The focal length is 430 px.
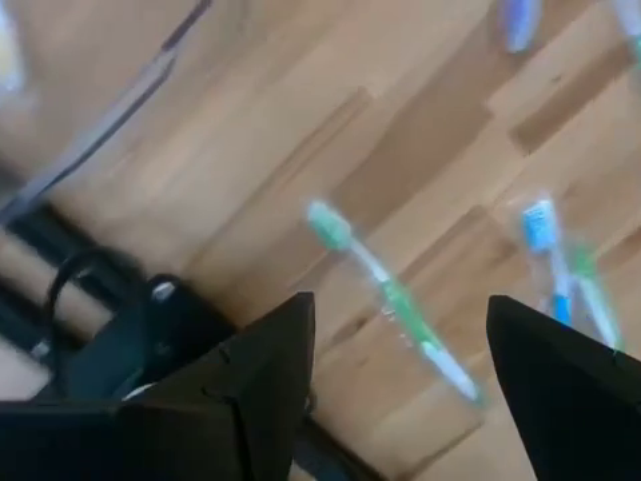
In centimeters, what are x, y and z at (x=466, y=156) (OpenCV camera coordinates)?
(8.7, -5.0, 25.0)

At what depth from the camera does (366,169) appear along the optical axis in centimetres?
25.2

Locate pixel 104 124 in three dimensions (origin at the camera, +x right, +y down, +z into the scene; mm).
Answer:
(-115, -62, 243)

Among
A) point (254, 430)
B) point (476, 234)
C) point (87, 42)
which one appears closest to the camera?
point (254, 430)

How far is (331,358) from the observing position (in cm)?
28.5

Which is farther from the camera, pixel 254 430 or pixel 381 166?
pixel 381 166

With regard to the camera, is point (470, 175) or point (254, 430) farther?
point (470, 175)

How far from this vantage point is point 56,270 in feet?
0.834

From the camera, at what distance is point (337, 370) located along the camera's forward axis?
28.7cm

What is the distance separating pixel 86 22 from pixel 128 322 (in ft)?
0.510

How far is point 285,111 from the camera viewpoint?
24.3 cm

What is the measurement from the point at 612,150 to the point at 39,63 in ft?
1.064

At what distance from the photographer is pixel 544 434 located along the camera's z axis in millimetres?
77

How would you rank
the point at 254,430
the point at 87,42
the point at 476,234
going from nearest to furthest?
1. the point at 254,430
2. the point at 87,42
3. the point at 476,234

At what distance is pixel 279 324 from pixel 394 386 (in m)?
0.229

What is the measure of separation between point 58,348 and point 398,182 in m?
0.215

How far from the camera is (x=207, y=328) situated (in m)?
0.253

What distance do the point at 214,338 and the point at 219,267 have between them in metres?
0.042

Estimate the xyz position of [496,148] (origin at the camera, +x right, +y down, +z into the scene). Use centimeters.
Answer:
(10.5, -5.5, 24.9)

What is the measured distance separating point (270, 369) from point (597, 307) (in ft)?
0.930

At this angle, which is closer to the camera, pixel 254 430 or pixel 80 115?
pixel 254 430

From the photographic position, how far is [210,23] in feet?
0.754

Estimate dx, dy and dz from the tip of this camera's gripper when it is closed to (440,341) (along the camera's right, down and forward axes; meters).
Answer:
(0.060, 0.048, 0.175)

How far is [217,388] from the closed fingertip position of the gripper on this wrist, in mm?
57

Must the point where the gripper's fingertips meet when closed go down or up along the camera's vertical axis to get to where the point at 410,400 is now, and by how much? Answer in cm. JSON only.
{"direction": "down", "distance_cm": 9.1}

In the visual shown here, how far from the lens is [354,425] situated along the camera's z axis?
0.981 ft

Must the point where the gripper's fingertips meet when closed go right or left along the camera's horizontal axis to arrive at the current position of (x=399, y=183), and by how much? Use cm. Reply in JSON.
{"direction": "right", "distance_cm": 2.7}
